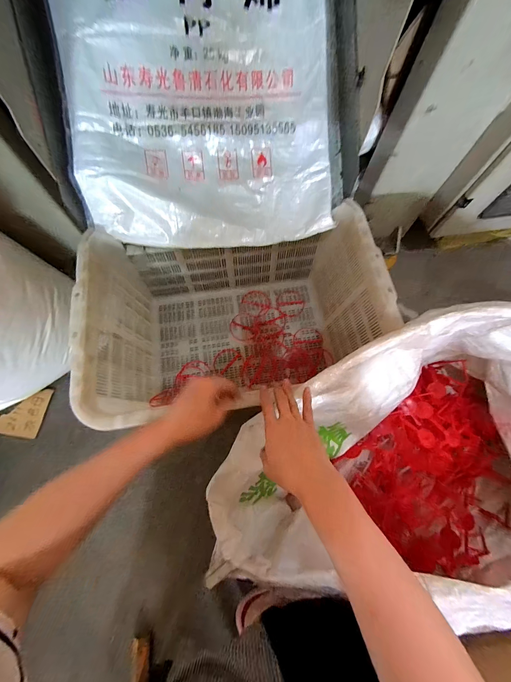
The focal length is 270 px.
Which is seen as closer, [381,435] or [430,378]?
[381,435]

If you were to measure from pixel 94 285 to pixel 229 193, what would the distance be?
366 mm

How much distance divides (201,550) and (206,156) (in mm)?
918

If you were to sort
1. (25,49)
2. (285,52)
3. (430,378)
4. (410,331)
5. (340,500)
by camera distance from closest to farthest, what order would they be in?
(340,500)
(410,331)
(25,49)
(285,52)
(430,378)

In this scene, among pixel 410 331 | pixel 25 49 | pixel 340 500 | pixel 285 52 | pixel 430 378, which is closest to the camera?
pixel 340 500

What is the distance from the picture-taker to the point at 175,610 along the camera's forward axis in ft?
1.913

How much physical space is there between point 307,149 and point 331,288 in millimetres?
336

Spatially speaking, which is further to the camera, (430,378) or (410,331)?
(430,378)

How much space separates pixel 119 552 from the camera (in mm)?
632

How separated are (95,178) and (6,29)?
223 mm

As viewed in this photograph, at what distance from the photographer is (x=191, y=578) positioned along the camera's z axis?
0.609m

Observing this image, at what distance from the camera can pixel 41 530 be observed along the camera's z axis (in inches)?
10.49

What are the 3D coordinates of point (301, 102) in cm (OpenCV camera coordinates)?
(10.4, -53.8, 59.8)

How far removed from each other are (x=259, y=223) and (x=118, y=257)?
0.361 meters

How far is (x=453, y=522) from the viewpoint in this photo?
638 millimetres

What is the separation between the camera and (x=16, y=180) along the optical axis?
0.559m

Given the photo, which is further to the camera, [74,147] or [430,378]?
[430,378]

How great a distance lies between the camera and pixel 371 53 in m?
0.470

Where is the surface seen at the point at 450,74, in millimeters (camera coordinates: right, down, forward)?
(339, -464, 463)

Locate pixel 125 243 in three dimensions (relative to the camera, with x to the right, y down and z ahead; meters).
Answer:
(-0.306, -0.228, 0.623)

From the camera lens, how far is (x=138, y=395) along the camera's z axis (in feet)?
2.165

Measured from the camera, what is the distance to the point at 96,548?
0.633 meters

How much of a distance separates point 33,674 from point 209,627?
0.355 meters
